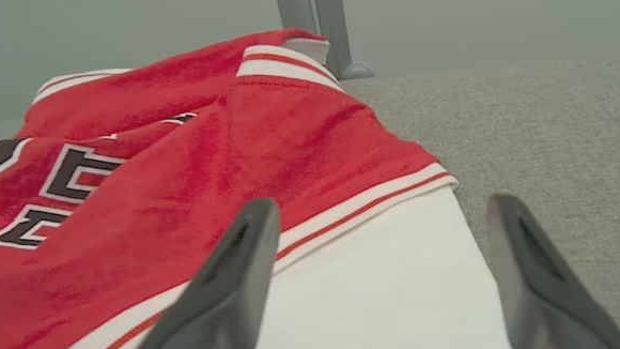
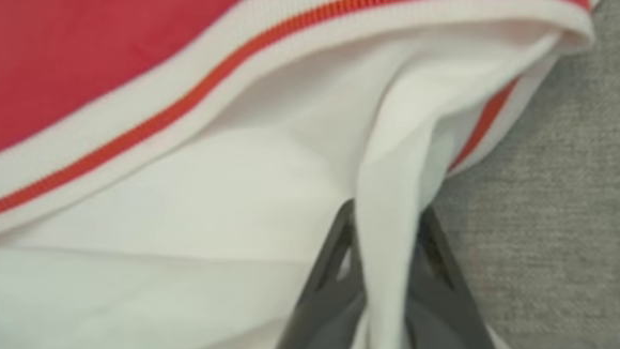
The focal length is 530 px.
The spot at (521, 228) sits 93mm from the camera.
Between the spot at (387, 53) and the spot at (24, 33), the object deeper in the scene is the spot at (24, 33).
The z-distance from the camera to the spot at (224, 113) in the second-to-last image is 252mm.
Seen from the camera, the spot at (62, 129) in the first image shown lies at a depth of 287mm.
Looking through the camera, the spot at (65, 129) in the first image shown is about 287mm away.
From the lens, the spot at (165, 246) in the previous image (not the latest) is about 210mm away.
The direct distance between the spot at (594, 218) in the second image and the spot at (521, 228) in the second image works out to 13mm.
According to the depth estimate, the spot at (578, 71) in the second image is 98mm from the camera.
